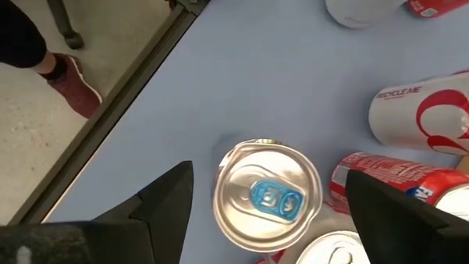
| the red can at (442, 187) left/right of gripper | right |
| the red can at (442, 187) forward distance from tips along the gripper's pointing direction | 37mm |
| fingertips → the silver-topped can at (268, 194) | 12mm |
